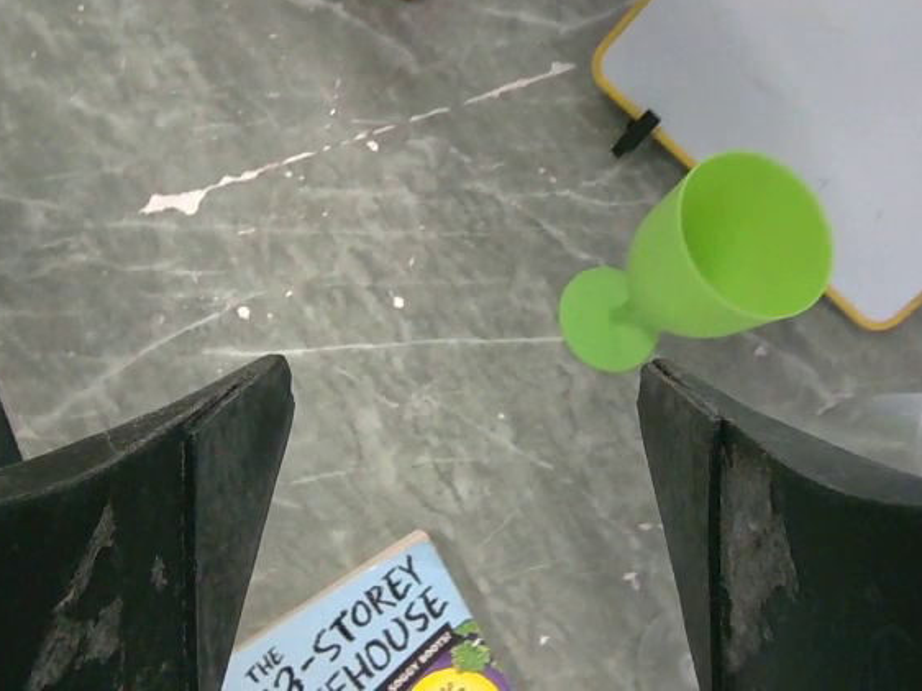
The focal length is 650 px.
[request] How far would the fingers have to move in a straight line to touch the book at (391, 629)?
[a] 72 inches
[b] 10 inches
[c] 20 inches
[d] 38 inches
[reply] [b]
